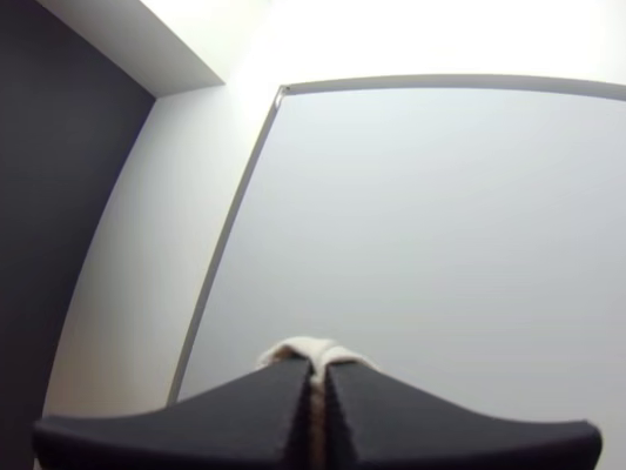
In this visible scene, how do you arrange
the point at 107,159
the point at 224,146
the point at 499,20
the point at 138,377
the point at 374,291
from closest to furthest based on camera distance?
the point at 374,291 → the point at 499,20 → the point at 138,377 → the point at 224,146 → the point at 107,159

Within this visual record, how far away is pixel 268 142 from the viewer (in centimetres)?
90.7

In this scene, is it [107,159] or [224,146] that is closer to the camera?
[224,146]

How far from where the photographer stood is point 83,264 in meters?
1.099

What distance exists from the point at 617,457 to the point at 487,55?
29.17 inches

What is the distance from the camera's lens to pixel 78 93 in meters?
1.027

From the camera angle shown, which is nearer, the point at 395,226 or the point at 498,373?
the point at 498,373

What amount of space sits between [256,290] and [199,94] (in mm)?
696

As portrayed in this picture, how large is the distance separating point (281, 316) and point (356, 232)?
200 mm

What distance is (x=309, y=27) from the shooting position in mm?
1024

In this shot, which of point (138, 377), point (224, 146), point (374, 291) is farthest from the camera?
point (224, 146)

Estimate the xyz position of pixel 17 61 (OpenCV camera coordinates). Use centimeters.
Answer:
(-83.2, -50.4, 84.2)

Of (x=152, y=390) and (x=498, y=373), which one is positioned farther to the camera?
(x=152, y=390)

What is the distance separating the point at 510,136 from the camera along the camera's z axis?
625 millimetres

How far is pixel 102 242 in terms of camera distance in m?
1.095

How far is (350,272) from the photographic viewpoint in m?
0.676

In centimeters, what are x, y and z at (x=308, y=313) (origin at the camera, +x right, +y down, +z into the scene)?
(-0.8, 13.3, 68.5)

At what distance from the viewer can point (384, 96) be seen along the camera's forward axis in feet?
2.614

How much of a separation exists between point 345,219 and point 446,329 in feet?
0.886

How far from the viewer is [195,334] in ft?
2.608

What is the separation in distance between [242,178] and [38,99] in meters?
0.682

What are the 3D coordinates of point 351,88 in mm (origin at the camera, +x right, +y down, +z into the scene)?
(85, -323, 852)

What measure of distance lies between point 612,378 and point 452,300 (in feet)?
0.887
